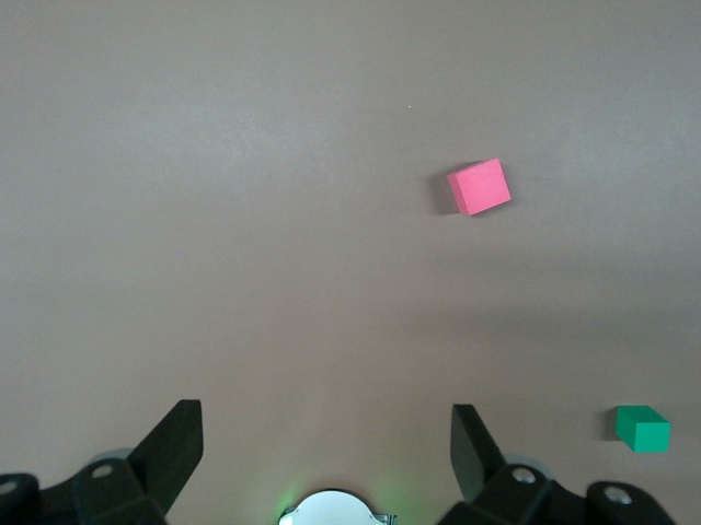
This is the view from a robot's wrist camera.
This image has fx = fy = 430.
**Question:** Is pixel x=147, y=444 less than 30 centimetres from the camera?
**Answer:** yes

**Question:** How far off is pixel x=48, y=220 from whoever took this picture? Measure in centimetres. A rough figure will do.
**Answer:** About 66 centimetres.

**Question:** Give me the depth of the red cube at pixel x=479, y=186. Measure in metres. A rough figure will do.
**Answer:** Looks like 0.57 metres.

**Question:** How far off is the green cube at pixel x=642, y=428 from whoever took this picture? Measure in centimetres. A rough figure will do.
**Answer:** I'd estimate 64 centimetres.

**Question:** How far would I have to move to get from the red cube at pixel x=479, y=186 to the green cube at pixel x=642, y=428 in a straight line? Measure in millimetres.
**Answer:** They're about 448 millimetres apart.

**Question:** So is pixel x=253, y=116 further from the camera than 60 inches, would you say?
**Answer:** no

